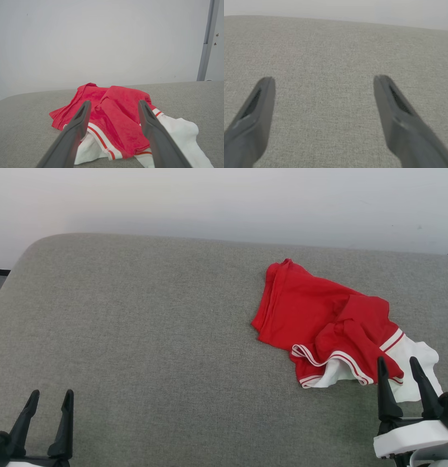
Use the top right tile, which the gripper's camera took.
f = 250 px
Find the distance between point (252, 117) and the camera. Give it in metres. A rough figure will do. 0.08 m or so.
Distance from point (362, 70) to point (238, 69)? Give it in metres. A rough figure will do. roughly 0.17 m
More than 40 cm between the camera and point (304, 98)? No.
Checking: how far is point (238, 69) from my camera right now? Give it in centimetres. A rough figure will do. About 34 cm from the camera.
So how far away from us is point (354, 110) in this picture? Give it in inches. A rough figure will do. Roughly 12 in.
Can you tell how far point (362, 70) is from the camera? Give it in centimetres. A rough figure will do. Around 35 cm.
